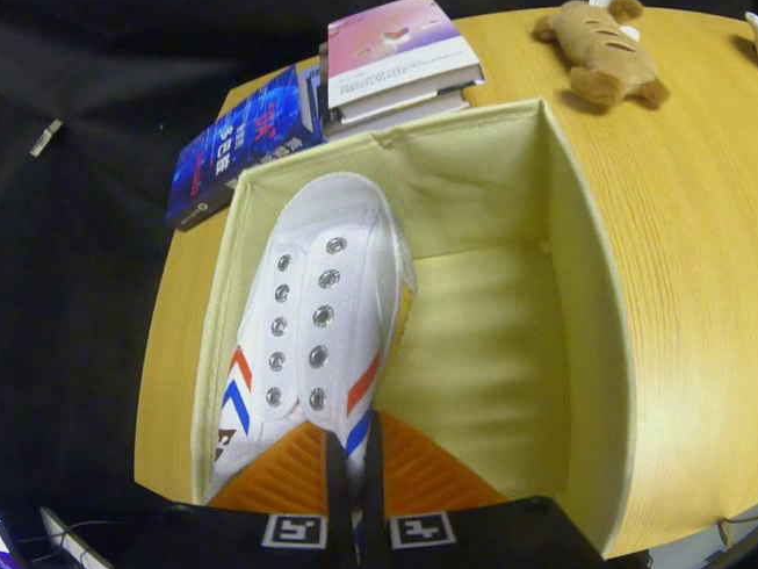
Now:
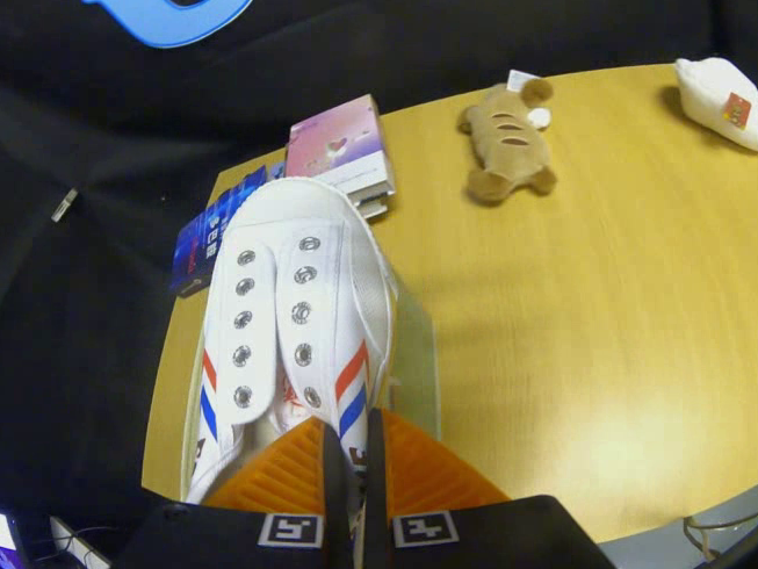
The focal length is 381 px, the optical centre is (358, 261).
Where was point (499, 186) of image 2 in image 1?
[612, 88]
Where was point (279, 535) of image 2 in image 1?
on the gripper
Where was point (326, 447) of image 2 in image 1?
on the gripper
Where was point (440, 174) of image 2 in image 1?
[522, 81]
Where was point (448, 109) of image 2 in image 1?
[516, 21]
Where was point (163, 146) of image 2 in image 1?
[165, 66]
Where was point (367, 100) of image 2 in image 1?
out of view
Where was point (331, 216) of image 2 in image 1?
moved
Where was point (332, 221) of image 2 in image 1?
moved
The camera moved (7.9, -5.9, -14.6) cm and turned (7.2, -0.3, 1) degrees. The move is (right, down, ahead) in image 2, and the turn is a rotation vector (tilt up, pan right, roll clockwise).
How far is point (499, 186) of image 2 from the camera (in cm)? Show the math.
Same point in image 1: (612, 88)
Lens distortion: too large to triangulate
Estimated depth ~ 46.0 cm
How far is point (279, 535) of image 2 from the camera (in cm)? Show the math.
Same point in image 1: it moves with the camera, so can't triangulate
Estimated depth ~ 5.8 cm
